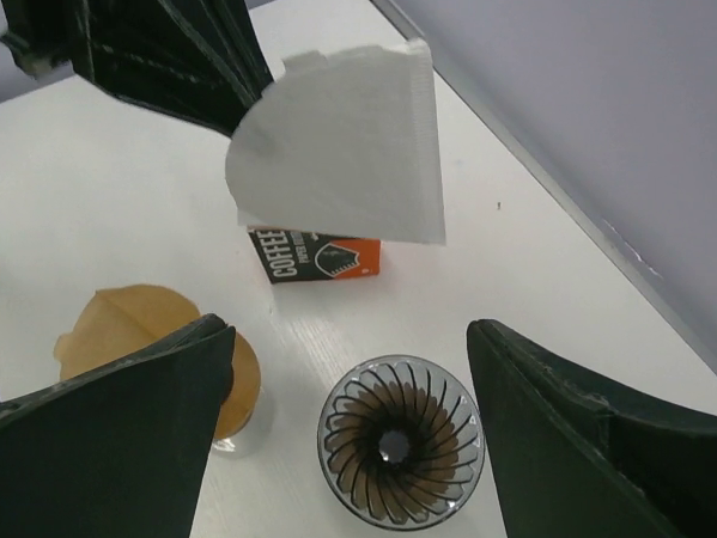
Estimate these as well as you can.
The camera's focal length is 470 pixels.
farther from viewpoint the surface at (696, 127) vs the surface at (302, 107) ... the surface at (696, 127)
shallower of the surface at (113, 280) and the surface at (395, 525) ... the surface at (395, 525)
the surface at (601, 502) camera depth ... 6.9 centimetres
measured depth of the surface at (684, 7) ... 40.9 centimetres
the surface at (304, 428) observed depth ... 49.9 centimetres
